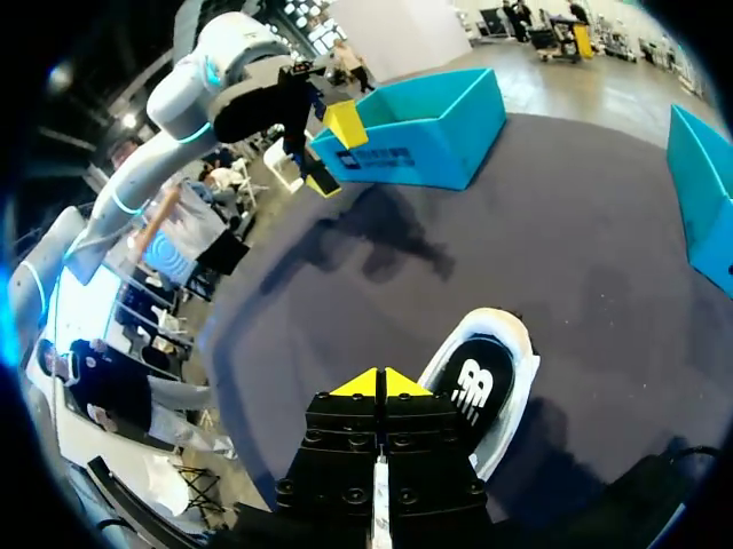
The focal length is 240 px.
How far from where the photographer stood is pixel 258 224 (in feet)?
9.746

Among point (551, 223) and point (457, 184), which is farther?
point (457, 184)

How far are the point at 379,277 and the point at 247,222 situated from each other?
343.4 cm

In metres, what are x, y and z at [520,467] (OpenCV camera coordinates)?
(0.138, 0.187, 0.158)

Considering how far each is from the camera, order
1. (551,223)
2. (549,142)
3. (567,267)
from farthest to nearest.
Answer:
(549,142) > (551,223) > (567,267)

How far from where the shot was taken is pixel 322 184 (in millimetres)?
245

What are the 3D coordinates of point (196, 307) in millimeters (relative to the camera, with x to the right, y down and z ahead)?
(-2951, 409, 2971)

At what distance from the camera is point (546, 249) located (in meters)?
0.257

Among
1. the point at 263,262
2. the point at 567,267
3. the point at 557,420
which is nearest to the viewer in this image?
the point at 557,420

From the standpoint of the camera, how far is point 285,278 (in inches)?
19.58

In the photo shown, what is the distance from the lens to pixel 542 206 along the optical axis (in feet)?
0.939

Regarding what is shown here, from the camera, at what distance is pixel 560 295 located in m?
0.224

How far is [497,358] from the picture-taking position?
159 millimetres

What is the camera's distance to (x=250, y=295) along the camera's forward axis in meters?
0.550

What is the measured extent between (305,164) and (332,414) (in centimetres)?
25.6

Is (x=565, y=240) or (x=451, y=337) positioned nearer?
(x=451, y=337)

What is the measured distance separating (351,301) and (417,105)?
57.3 cm

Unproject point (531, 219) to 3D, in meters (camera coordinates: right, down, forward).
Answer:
(0.211, -0.088, 0.287)

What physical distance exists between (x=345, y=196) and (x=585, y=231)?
0.496 metres

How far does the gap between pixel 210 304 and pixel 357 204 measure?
3229 mm

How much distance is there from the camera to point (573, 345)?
0.192m

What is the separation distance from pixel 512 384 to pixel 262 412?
0.398 metres

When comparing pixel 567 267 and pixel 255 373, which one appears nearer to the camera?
pixel 567 267
